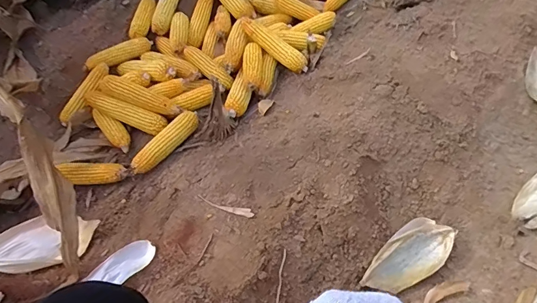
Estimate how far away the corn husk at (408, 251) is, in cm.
80.1
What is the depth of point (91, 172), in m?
0.92
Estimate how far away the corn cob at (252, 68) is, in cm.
103.4
